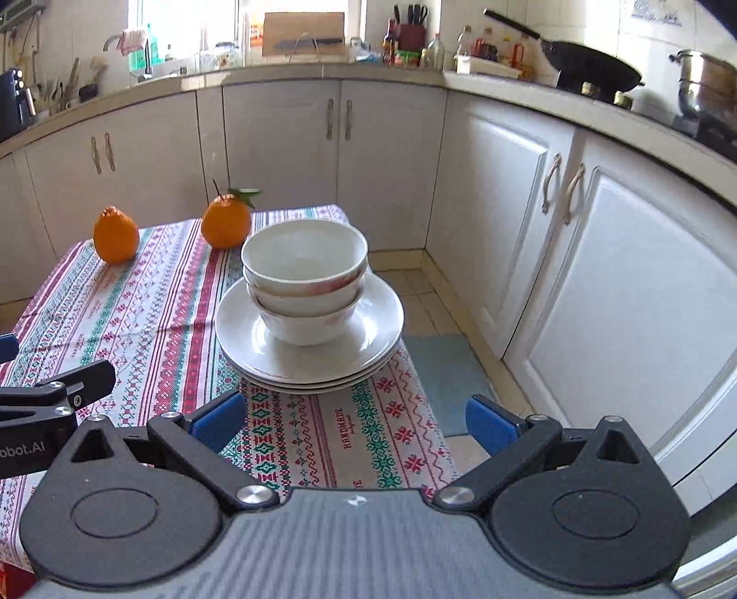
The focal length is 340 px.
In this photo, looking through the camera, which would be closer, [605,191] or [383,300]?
[383,300]

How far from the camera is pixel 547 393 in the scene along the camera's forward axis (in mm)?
726

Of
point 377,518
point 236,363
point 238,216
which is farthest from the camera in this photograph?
point 238,216

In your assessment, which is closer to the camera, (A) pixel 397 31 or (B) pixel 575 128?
(B) pixel 575 128

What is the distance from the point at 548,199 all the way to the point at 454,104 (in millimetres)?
544

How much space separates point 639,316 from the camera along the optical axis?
45.2 centimetres

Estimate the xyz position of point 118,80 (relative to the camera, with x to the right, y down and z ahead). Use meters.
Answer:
(-1.064, -1.054, 0.973)

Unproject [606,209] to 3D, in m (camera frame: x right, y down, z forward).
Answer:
(0.466, -0.199, 0.494)

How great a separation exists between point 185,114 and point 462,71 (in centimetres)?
95.1

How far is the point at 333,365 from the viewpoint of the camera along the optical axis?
29.2 cm

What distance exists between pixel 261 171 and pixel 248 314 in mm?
872

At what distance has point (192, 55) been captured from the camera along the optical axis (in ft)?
3.430

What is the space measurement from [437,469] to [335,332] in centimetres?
14.5

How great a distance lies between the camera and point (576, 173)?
544 mm

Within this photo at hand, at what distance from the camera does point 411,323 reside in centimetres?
117.6

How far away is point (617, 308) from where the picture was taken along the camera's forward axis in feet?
1.653

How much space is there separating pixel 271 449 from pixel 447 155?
111.6cm

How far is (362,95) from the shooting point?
36.72 inches

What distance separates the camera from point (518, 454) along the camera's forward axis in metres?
0.069

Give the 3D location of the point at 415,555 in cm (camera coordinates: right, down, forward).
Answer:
(0.8, 3.2, 3.7)

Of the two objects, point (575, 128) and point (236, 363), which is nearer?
point (236, 363)

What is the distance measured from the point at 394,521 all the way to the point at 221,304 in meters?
0.308

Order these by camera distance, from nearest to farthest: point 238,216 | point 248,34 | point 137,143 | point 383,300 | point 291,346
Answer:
1. point 291,346
2. point 383,300
3. point 238,216
4. point 137,143
5. point 248,34
